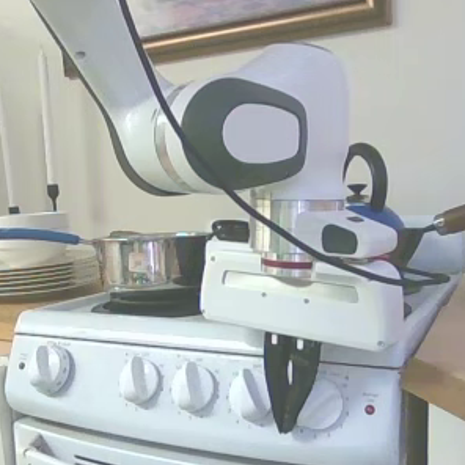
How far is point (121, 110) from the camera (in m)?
0.553
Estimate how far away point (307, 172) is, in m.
0.522
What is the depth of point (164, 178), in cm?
52.7
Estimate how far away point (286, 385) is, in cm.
58.2
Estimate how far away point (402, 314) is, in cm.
53.1
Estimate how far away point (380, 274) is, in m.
0.505
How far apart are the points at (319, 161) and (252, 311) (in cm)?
15.6
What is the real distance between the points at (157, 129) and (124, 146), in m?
0.068
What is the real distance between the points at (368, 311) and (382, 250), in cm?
5.2
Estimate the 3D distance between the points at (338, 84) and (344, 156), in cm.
6.1
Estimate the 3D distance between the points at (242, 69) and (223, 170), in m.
0.090
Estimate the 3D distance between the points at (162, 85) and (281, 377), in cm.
29.1
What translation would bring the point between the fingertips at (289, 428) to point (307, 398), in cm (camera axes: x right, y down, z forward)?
1.5, -3.0, -0.8
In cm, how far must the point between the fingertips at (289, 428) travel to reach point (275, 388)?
4.3
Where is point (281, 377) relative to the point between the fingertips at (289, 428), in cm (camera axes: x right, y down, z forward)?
-0.9, -5.1, -1.4
